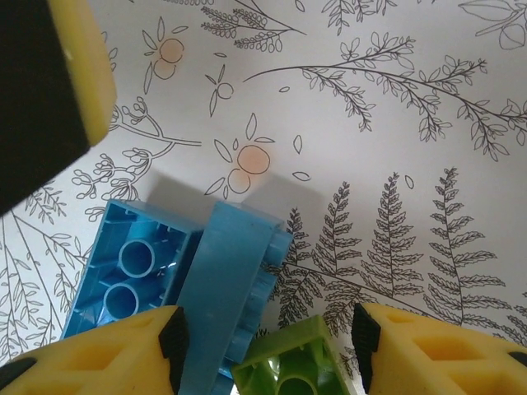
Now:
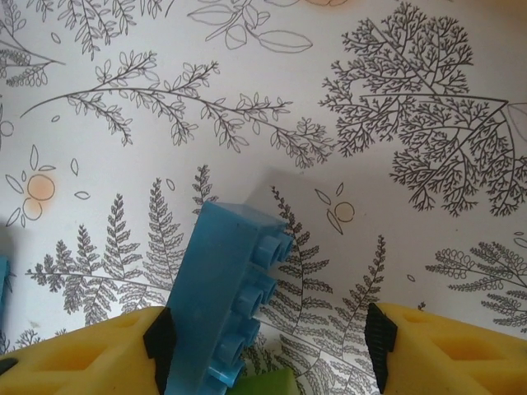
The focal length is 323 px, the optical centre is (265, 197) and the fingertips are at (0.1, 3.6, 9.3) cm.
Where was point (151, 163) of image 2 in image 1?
[389, 155]
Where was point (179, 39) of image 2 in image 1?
[444, 29]
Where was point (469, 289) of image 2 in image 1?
out of view
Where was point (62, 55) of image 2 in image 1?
[303, 24]
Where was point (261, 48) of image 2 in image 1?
out of view
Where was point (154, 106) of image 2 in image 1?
[403, 95]
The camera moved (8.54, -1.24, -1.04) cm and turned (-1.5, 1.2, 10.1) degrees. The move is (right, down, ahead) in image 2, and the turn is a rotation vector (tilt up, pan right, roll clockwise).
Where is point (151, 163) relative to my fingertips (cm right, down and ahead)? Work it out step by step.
Same point in image 1: (389, 155)
Lens distortion: small
With the camera's turn undone = (389, 155) rotated by (1.5, -1.2, -10.1) degrees = (372, 126)
Shift in x = 372 - 151 = 221 px
Pixels from centre = 372 - 265 = 107 px
Depth = (focal length * move right - pixels from centre * move ahead) / shift = (323 * 8.54 - 107 * (-1.04)) / 221 = (2758.42 - (-111.28)) / 221 = 2869.7 / 221 = 13.0 cm
Right of the camera = (x - centre x) * depth / focal length = (151 - 265) * 13.0 / 323 = -4.6 cm
Down from the camera = (y - centre y) * depth / focal length = (163 - 197) * 13.0 / 323 = -1.4 cm
From the fingertips = (right, down, depth) - fingertips = (-4.6, -1.4, 13.0) - (0.1, 3.6, 9.3) = (-4.7, -5.0, 3.7) cm
Between the fingers? no
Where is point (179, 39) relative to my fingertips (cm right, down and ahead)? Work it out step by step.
Same point in image 1: (444, 29)
Lens distortion: small
With the camera's turn undone = (444, 29) rotated by (1.5, -1.2, -10.1) degrees = (405, -9)
Shift in x = 405 - 179 = 226 px
Pixels from centre = 405 - 265 = 140 px
Depth = (focal length * move right - pixels from centre * move ahead) / shift = (323 * 8.54 - 140 * (-1.04)) / 226 = (2758.42 - (-145.6)) / 226 = 2904.02 / 226 = 12.8 cm
Right of the camera = (x - centre x) * depth / focal length = (179 - 265) * 12.8 / 323 = -3.4 cm
Down from the camera = (y - centre y) * depth / focal length = (39 - 197) * 12.8 / 323 = -6.3 cm
From the fingertips = (right, down, depth) - fingertips = (-3.4, -6.3, 12.8) - (0.1, 3.6, 9.3) = (-3.5, -9.9, 3.5) cm
Between the fingers? no
